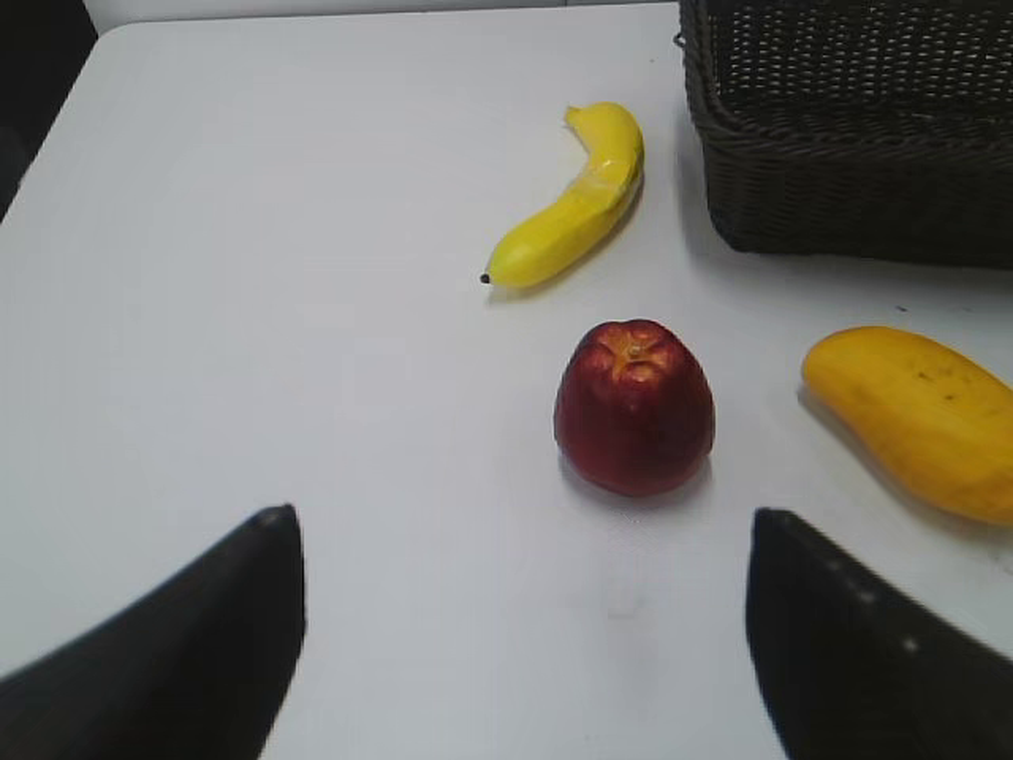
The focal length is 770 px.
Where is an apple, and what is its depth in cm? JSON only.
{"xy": [633, 406], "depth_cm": 30.8}
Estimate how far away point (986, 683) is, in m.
0.074
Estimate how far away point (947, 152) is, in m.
0.362
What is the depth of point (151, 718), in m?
0.074
